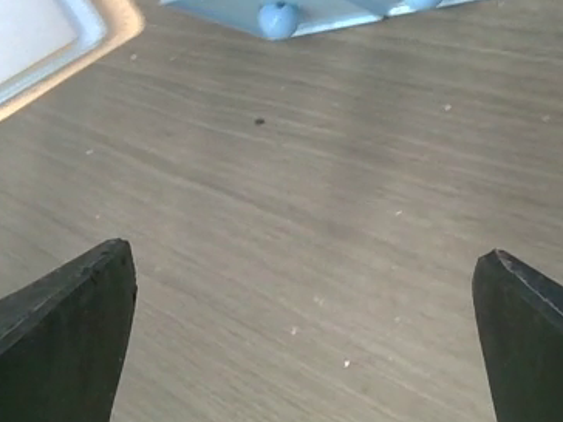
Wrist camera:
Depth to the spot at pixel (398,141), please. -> 31.2 centimeters
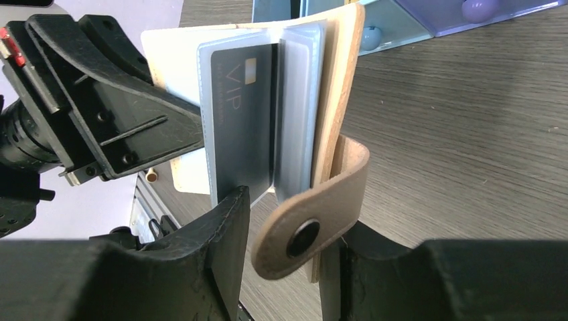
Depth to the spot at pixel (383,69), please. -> 25.8 centimeters
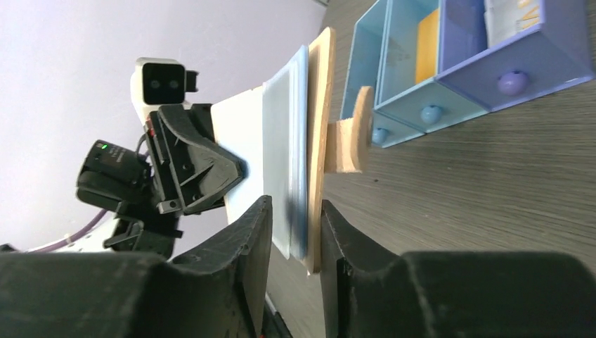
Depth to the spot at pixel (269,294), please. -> 59.0 centimeters
